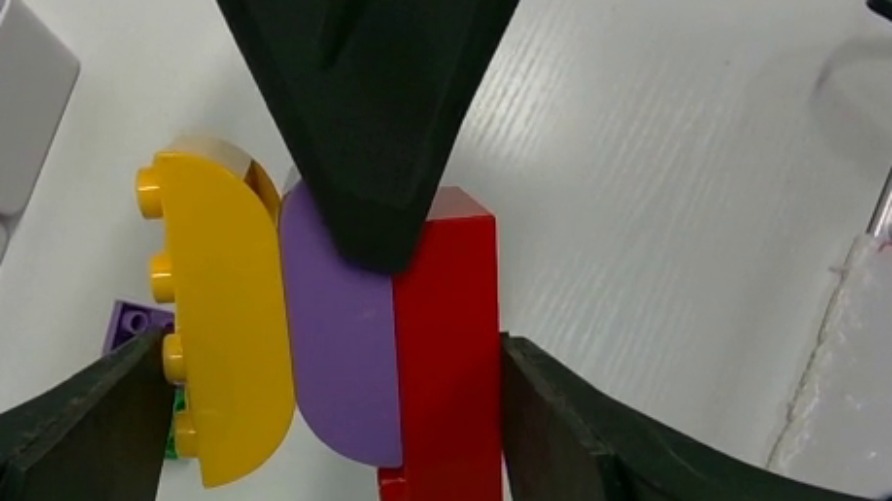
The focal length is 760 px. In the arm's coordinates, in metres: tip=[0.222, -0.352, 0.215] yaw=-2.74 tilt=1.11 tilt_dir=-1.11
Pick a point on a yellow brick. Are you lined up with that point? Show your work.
Yellow brick: pixel (226, 317)
Spot straight below the gripper: (332, 351)
Offset right in the image ≈ -0.017 m
Offset up in the image ≈ 0.004 m
Image right, in the arm's axes = (cos(yaw), sin(yaw)) = (cos(-2.74), sin(-2.74)) = (-0.920, -0.391)
Image up, in the arm's axes = (-sin(yaw), cos(yaw)) = (0.391, -0.920)
Move = offset right × image right + offset up × image up = -0.017 × (-0.920, -0.391) + 0.004 × (0.391, -0.920) = (0.017, 0.003) m
Target = tip + move = (0.222, -0.352) + (0.017, 0.003) = (0.239, -0.349) m
Length of the move = √(0.017² + 0.003²) = 0.017 m
Lined up (within 0.02 m)? 0.017 < 0.02, so yes
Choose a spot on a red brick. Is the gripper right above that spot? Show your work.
Red brick: pixel (447, 375)
Spot straight below the gripper: (332, 351)
Offset right in the image ≈ 0.022 m
Offset up in the image ≈ -0.005 m
Image right, in the arm's axes = (cos(yaw), sin(yaw)) = (cos(-2.74), sin(-2.74)) = (-0.920, -0.391)
Image up, in the arm's axes = (-sin(yaw), cos(yaw)) = (0.391, -0.920)
Move = offset right × image right + offset up × image up = 0.022 × (-0.920, -0.391) + (-0.005) × (0.391, -0.920) = (-0.022, -0.004) m
Target = tip + move = (0.222, -0.352) + (-0.022, -0.004) = (0.200, -0.356) m
Length of the move = √((-0.022)² + (-0.004)²) = 0.022 m
Lined up (within 0.02 m)? 0.022 ≥ 0.02, so no
